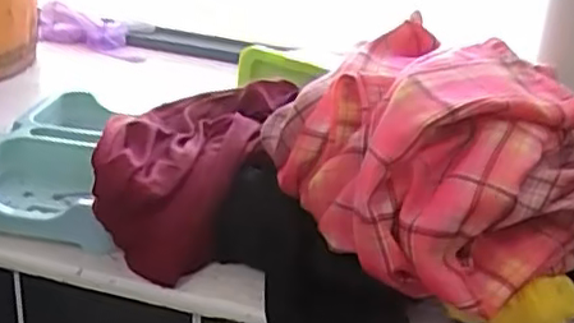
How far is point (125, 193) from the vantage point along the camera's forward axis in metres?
0.524

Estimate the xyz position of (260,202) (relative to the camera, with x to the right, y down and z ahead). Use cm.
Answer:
(-1.9, 2.8, 51.4)

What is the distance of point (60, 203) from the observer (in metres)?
0.617

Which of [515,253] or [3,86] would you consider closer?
[515,253]

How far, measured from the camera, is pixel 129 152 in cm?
53.5

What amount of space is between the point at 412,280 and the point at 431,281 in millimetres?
12

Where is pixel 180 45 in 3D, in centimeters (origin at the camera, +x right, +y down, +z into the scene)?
(-13.8, -15.1, 95.9)

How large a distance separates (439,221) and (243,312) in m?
0.162

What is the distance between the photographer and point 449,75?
47.7cm

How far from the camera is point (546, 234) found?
18.68 inches

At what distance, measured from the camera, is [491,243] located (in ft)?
1.569

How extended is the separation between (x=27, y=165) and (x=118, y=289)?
170mm

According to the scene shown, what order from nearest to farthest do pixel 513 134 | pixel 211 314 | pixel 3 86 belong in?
pixel 513 134
pixel 211 314
pixel 3 86

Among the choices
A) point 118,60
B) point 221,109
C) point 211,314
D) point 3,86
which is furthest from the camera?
point 118,60

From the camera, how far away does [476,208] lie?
0.428m

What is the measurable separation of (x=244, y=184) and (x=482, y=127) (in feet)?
0.563

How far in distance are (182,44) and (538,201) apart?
0.602 m

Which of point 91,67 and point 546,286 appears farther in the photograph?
point 91,67

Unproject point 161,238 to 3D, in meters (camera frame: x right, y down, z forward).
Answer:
(-0.091, 0.056, 0.541)

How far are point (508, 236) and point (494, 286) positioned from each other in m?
0.040

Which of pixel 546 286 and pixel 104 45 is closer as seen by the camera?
pixel 546 286

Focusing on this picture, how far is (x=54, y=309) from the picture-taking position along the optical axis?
22.24 inches

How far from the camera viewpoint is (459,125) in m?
0.445
